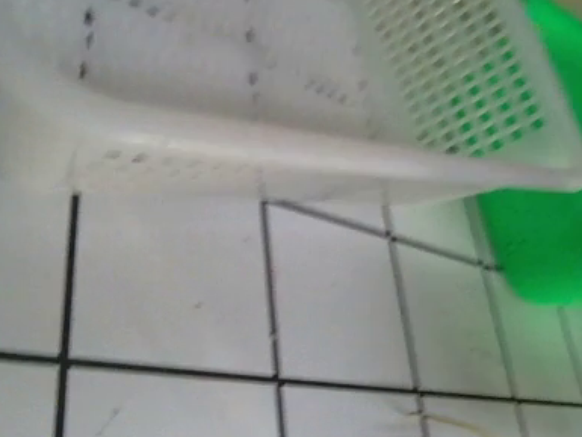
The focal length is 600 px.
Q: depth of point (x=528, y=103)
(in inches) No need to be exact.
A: 15 in
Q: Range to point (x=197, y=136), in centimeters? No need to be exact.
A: 17 cm
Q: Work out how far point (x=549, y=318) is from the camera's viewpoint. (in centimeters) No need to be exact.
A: 47 cm
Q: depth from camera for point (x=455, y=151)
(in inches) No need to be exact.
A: 16 in
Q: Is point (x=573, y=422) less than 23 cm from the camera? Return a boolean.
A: False
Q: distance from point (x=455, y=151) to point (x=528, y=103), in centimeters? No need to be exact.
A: 5 cm
